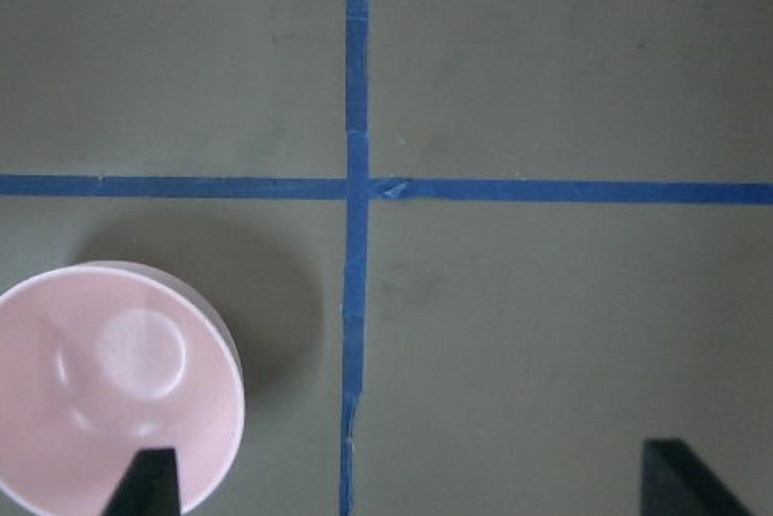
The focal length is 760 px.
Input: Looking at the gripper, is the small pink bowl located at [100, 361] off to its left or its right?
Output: Left
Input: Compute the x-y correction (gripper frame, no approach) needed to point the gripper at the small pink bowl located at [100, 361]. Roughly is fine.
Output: Left by 13 centimeters, then down by 5 centimeters
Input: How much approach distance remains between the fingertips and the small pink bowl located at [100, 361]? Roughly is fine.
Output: 20 centimeters
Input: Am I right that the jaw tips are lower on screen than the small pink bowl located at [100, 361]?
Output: Yes
